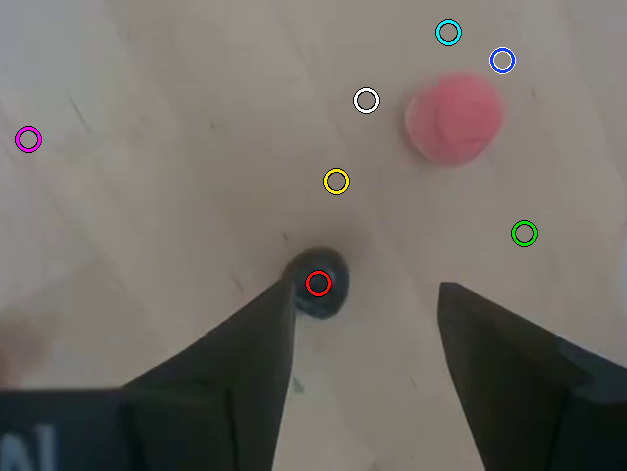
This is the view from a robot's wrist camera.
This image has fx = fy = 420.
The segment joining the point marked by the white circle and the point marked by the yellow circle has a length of 3.1 centimetres.
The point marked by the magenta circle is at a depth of 14.3 centimetres.
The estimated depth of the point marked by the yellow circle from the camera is 15.5 centimetres.
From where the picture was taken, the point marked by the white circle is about 15.0 centimetres away.
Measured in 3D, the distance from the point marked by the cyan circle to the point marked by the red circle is 10.0 centimetres.
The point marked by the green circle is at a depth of 16.5 centimetres.
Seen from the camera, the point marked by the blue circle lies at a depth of 15.1 centimetres.
